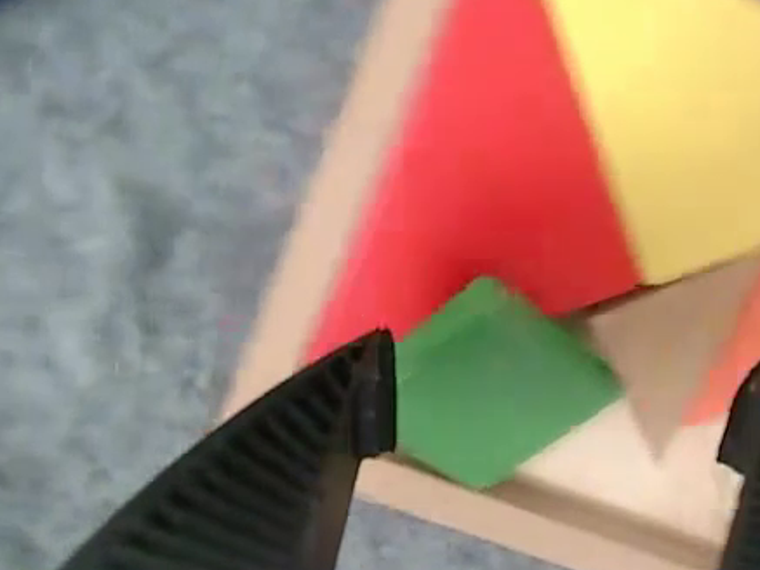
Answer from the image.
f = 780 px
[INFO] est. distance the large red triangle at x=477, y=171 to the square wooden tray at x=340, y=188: 23 mm
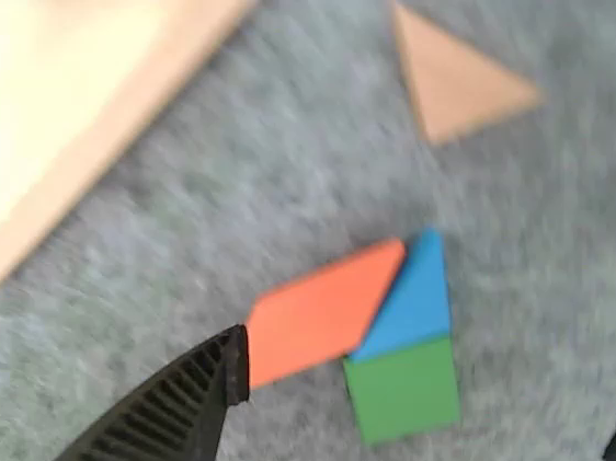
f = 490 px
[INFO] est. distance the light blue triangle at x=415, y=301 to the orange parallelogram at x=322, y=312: 29 mm
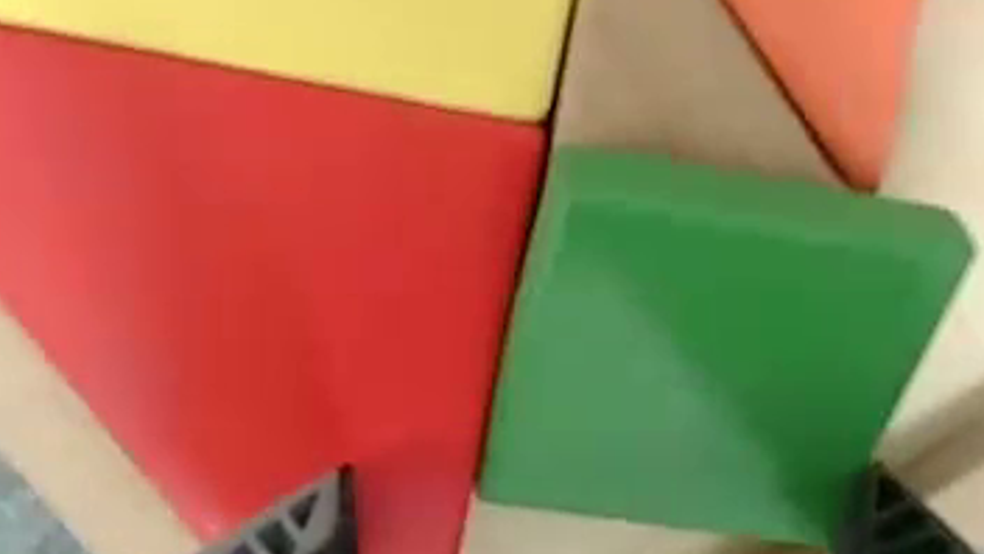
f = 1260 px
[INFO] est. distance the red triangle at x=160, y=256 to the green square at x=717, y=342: 50 mm
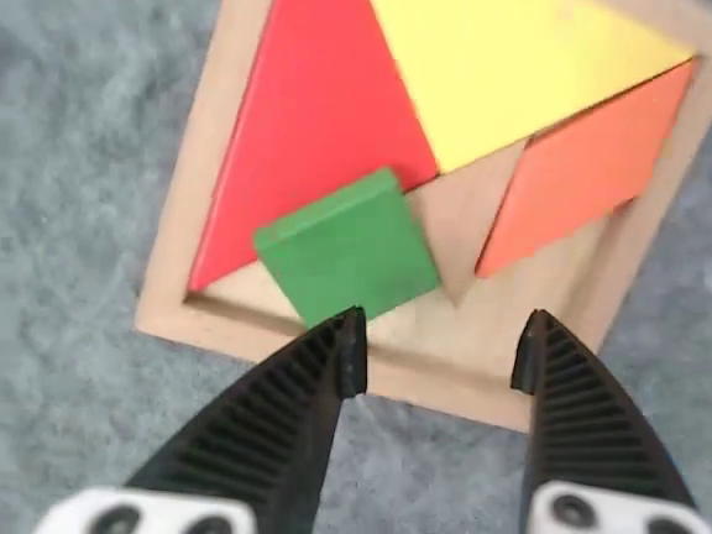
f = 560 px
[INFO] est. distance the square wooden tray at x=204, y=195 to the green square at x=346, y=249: 37 mm
